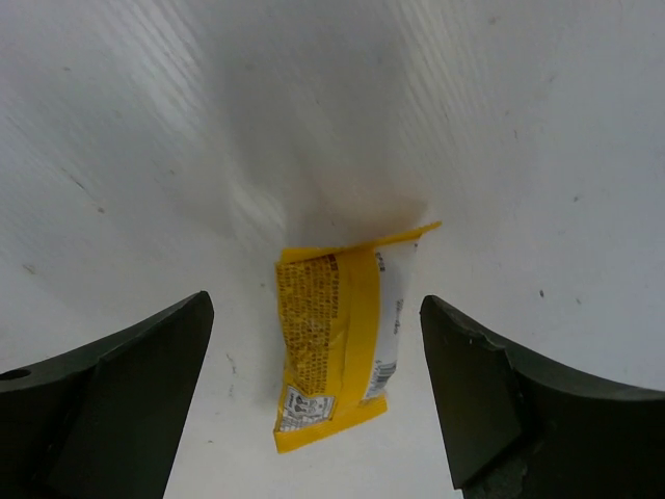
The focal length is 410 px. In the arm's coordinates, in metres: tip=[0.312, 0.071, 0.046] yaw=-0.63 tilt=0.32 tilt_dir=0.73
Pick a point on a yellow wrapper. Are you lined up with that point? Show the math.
Yellow wrapper: pixel (340, 298)
Spot straight below the gripper: (315, 300)
Gap right in the image ≈ 0.009 m
Gap up in the image ≈ 0.003 m
Image right, in the arm's axes = (cos(yaw), sin(yaw)) = (cos(-0.63), sin(-0.63)) = (0.808, -0.589)
Image up, in the arm's axes = (-sin(yaw), cos(yaw)) = (0.589, 0.808)
Move = gap right × image right + gap up × image up = 0.009 × (0.808, -0.589) + 0.003 × (0.589, 0.808) = (0.009, -0.003) m
New position = tip + move = (0.312, 0.071) + (0.009, -0.003) = (0.321, 0.068) m
Distance to move = √(0.009² + (-0.003)²) = 0.009 m
Lined up (within 0.02 m)? 0.009 < 0.02, so yes
